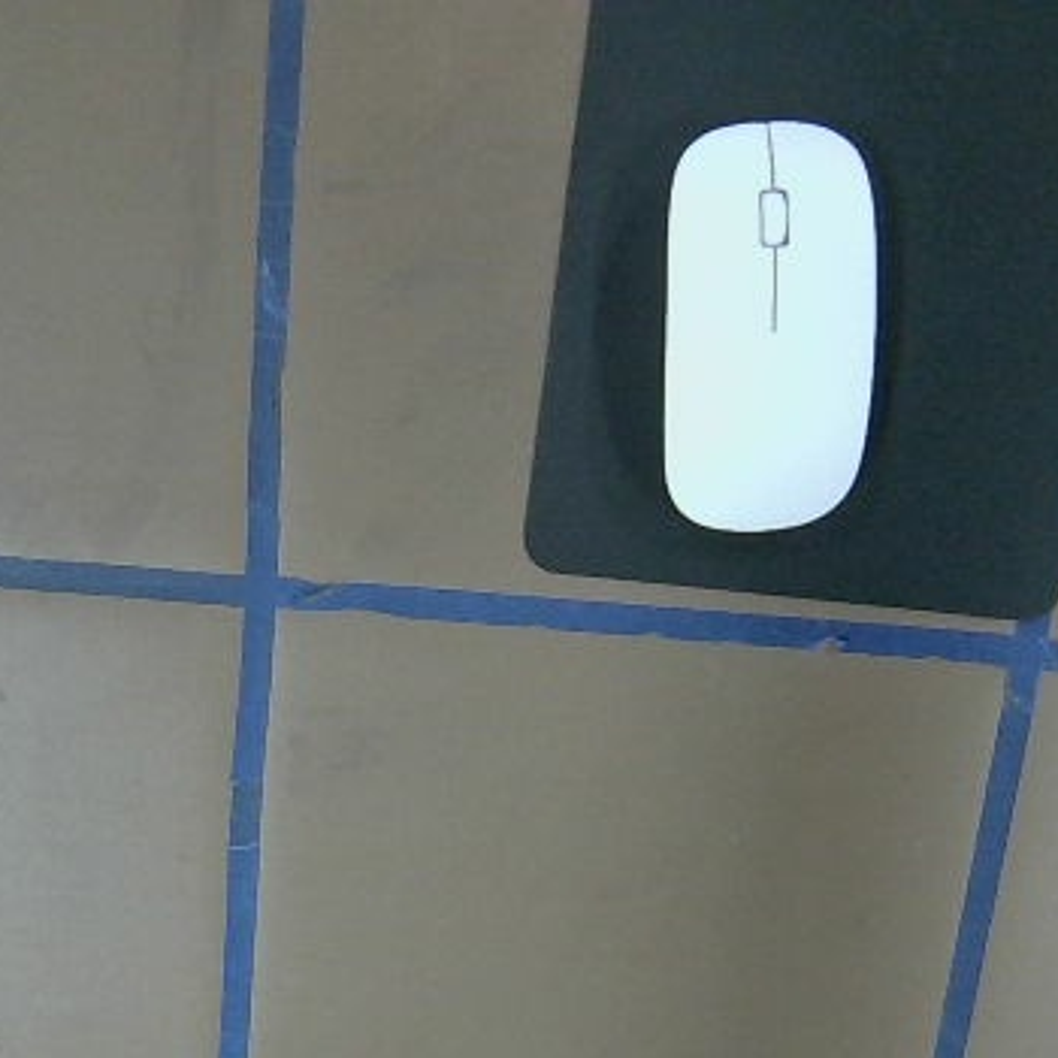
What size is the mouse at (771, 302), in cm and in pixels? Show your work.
Physical size: about 11.2 cm
Endpoints: (767, 531), (775, 123)
Size in the image = sqrt((775 - 767)^2 + (531 - 123)^2) = 408 px
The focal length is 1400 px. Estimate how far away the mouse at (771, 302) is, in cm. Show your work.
Depth = focal length * physical size / size in the image = 1400 * 11.2 / 408 = 38.4 cm
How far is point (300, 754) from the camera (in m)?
0.450
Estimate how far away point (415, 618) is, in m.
0.438
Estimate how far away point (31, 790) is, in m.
0.456
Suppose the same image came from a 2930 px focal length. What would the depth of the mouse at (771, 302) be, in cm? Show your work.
Depth = focal length * physical size / size in the image = 2930 * 11.2 / 408 = 80.4 cm
